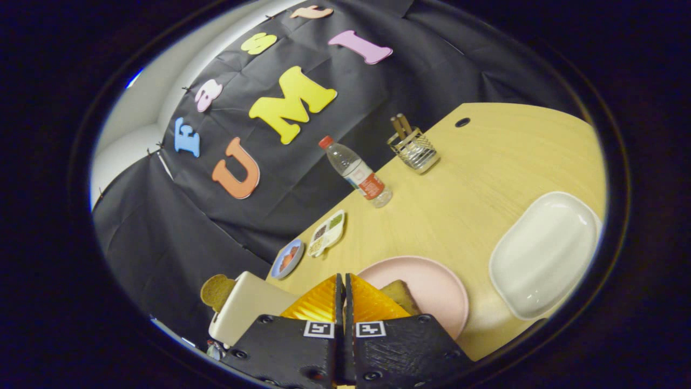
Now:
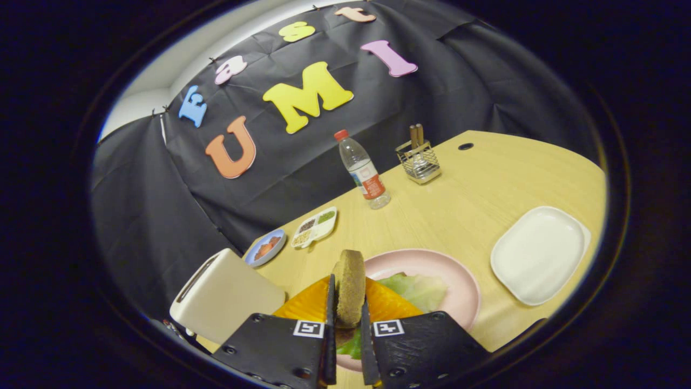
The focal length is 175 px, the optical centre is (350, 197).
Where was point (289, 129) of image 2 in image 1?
[284, 140]
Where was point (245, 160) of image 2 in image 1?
[252, 179]
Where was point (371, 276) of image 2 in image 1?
[371, 280]
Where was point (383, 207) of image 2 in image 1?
[385, 205]
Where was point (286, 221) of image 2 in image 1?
[302, 229]
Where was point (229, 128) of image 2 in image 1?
[227, 152]
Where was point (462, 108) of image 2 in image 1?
[450, 82]
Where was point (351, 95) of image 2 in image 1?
[334, 92]
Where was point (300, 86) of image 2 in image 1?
[281, 96]
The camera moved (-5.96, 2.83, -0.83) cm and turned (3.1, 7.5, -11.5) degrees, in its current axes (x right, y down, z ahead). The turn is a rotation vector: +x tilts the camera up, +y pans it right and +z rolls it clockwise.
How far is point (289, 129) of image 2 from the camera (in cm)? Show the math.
Match in image 1: (284, 140)
Lens distortion: too large to triangulate
Depth by eye ~ 73.3 cm
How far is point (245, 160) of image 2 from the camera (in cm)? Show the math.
Match in image 1: (252, 179)
Lens distortion: too large to triangulate
Depth by eye ~ 76.2 cm
